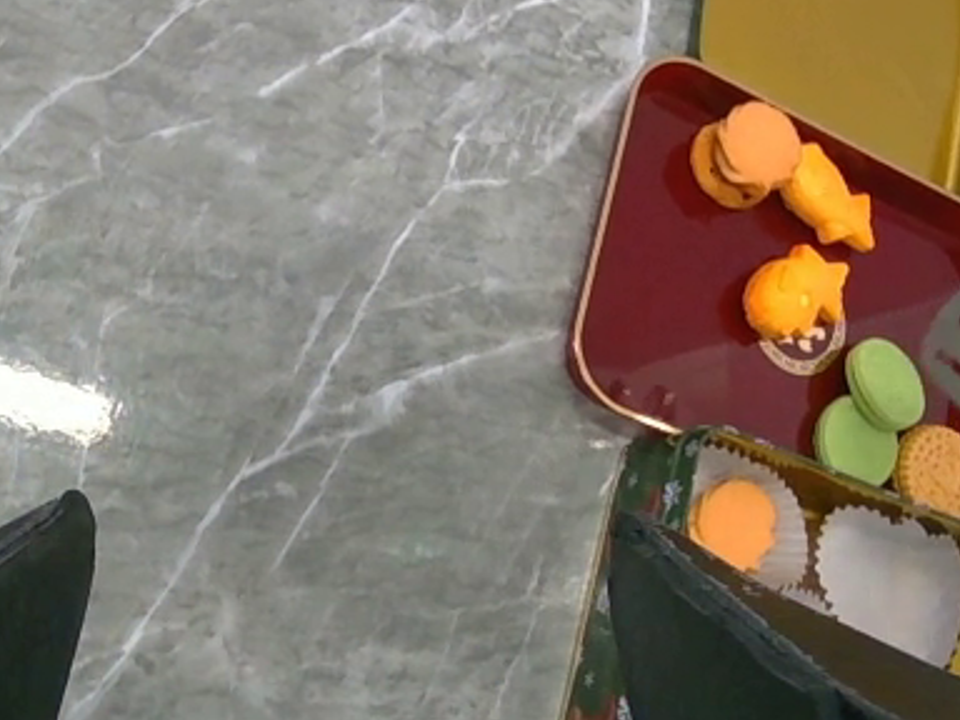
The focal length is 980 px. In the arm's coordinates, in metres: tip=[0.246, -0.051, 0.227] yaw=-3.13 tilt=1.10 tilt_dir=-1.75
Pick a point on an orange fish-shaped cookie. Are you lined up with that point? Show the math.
Orange fish-shaped cookie: at (793, 293)
Where the gripper would land, going straight down: (156, 564)
Gap right in the picture ≈ 0.267 m
Gap up in the picture ≈ 0.124 m
Picture right, in the arm's axes = (cos(yaw), sin(yaw)) = (cos(-3.13), sin(-3.13)) = (-1.000, -0.012)
Picture up, in the arm's axes = (-sin(yaw), cos(yaw)) = (0.012, -1.000)
Move = gap right × picture right + gap up × picture up = 0.267 × (-1.000, -0.012) + 0.124 × (0.012, -1.000) = (-0.266, -0.127) m
Goal = tip + move = (0.246, -0.051) + (-0.266, -0.127) = (-0.020, -0.178) m
Length of the move = √((-0.266)² + (-0.127)²) = 0.295 m
Lined up (within 0.02 m)? 0.295 ≥ 0.02, so no
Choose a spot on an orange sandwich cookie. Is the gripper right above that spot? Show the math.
Orange sandwich cookie: at (748, 153)
Where the gripper would land, going straight down: (156, 564)
Gap right in the picture ≈ 0.240 m
Gap up in the picture ≈ 0.183 m
Picture right, in the arm's axes = (cos(yaw), sin(yaw)) = (cos(-3.13), sin(-3.13)) = (-1.000, -0.012)
Picture up, in the arm's axes = (-sin(yaw), cos(yaw)) = (0.012, -1.000)
Move = gap right × picture right + gap up × picture up = 0.240 × (-1.000, -0.012) + 0.183 × (0.012, -1.000) = (-0.238, -0.186) m
Goal = tip + move = (0.246, -0.051) + (-0.238, -0.186) = (0.008, -0.237) m
Length of the move = √((-0.238)² + (-0.186)²) = 0.302 m
Lined up (within 0.02 m)? 0.302 ≥ 0.02, so no
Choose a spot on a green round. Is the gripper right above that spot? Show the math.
Green round: at (848, 441)
Where the gripper would land, going straight down: (156, 564)
Gap right in the picture ≈ 0.304 m
Gap up in the picture ≈ 0.061 m
Picture right, in the arm's axes = (cos(yaw), sin(yaw)) = (cos(-3.13), sin(-3.13)) = (-1.000, -0.012)
Picture up, in the arm's axes = (-sin(yaw), cos(yaw)) = (0.012, -1.000)
Move = gap right × picture right + gap up × picture up = 0.304 × (-1.000, -0.012) + 0.061 × (0.012, -1.000) = (-0.303, -0.065) m
Goal = tip + move = (0.246, -0.051) + (-0.303, -0.065) = (-0.057, -0.116) m
Length of the move = √((-0.303)² + (-0.065)²) = 0.310 m
Lined up (within 0.02 m)? 0.310 ≥ 0.02, so no
